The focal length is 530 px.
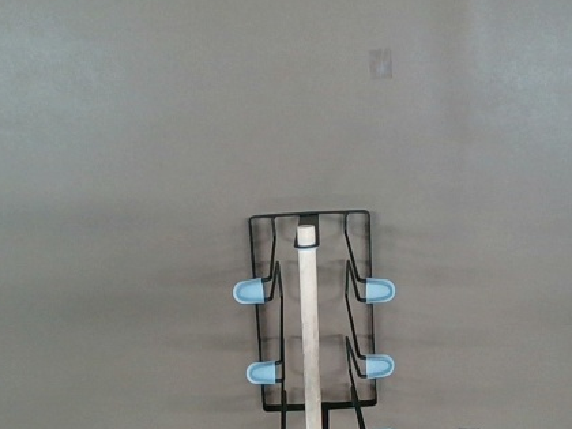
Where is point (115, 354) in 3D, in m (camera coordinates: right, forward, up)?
(-0.194, 0.614, -0.161)

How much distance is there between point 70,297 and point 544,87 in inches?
22.22

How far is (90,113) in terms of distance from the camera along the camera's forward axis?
577 millimetres

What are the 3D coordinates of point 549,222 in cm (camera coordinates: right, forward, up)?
(29.2, 55.9, -0.9)

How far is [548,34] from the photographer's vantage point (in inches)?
20.94

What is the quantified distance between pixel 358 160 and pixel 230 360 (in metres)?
0.269

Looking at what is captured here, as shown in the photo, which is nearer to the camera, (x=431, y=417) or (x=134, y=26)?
(x=134, y=26)

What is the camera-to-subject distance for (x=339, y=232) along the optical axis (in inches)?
22.70

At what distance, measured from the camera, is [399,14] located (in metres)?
0.540

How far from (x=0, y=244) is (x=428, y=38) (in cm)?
50.9

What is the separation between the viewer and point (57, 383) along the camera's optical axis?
2.044 feet

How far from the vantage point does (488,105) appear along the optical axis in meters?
0.546

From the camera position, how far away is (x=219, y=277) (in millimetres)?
593

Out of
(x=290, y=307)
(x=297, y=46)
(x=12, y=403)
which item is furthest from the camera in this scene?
(x=12, y=403)

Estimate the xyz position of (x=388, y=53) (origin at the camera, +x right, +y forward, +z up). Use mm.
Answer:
(107, 546, 166)

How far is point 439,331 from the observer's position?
0.584 metres

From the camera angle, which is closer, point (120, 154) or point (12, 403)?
point (120, 154)

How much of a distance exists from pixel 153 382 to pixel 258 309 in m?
0.151

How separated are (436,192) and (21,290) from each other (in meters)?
0.472

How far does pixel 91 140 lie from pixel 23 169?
8.0 centimetres

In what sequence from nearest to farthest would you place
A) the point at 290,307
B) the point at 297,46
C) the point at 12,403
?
the point at 297,46
the point at 290,307
the point at 12,403

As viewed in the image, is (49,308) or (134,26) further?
(49,308)

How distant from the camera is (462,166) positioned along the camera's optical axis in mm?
557
